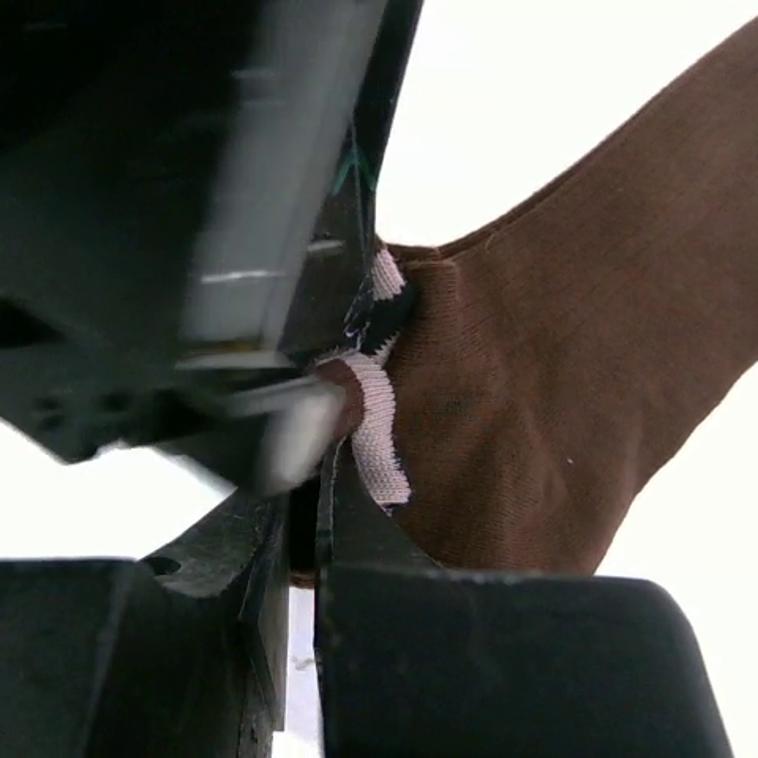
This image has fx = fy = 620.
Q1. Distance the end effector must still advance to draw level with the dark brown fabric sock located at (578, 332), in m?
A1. 0.036 meters.

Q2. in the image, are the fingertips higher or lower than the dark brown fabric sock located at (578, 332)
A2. Lower.

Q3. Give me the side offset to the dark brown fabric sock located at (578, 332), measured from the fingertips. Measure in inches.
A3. 2.8 inches to the right.

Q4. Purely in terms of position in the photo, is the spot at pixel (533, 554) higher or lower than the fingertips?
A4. Lower.

